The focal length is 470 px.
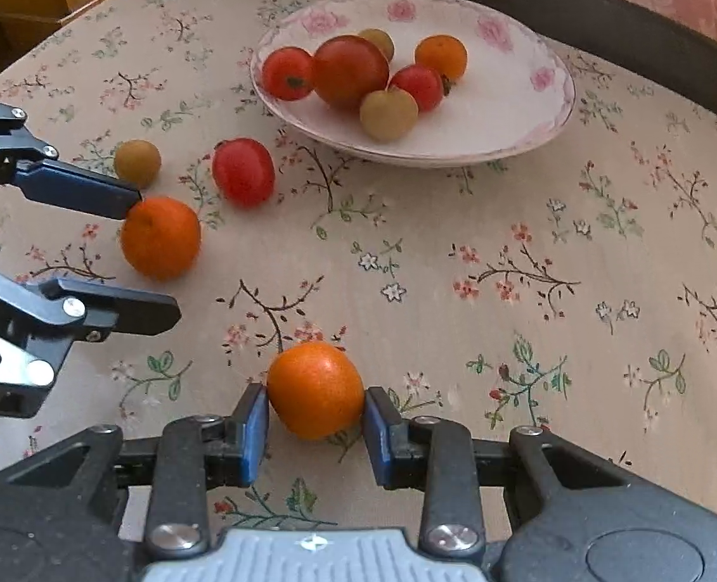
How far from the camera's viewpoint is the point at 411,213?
0.223 m

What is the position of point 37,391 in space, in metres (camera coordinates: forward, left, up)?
(0.099, 0.082, -0.026)

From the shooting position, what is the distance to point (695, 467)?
0.154m

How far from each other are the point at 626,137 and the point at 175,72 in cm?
30.8

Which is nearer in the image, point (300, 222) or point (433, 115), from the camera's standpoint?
point (300, 222)

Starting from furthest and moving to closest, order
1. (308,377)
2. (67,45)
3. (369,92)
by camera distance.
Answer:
(67,45) > (369,92) > (308,377)

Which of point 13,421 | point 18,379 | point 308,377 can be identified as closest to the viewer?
point 18,379

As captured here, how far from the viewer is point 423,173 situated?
0.236 metres

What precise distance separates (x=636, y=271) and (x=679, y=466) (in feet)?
0.314

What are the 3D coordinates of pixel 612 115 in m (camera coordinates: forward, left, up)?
(0.266, -0.171, 0.114)

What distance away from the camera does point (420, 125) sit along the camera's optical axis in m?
0.247

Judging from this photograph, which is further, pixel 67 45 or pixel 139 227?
pixel 67 45

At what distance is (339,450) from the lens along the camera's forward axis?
0.546ft

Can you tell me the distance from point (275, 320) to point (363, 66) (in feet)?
0.451

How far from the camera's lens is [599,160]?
0.245 metres

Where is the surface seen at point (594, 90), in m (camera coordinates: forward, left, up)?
(0.281, -0.169, 0.138)

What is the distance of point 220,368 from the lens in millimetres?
183

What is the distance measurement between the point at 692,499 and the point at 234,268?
0.749ft

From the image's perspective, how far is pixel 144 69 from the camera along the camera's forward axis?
0.295 metres

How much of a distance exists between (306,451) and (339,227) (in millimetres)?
105

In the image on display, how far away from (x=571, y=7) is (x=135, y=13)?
0.376 meters

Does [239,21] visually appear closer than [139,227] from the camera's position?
No

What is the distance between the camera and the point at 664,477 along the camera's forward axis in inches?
6.03
